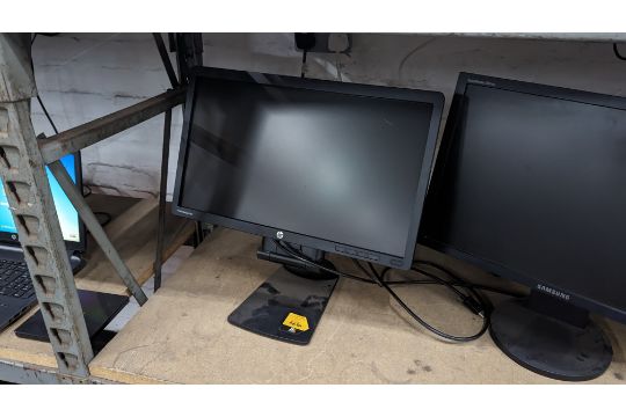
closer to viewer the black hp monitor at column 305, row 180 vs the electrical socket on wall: black hp monitor
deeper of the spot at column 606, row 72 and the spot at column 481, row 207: spot at column 606, row 72
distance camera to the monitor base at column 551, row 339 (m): 1.043
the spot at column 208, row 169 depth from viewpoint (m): 1.165
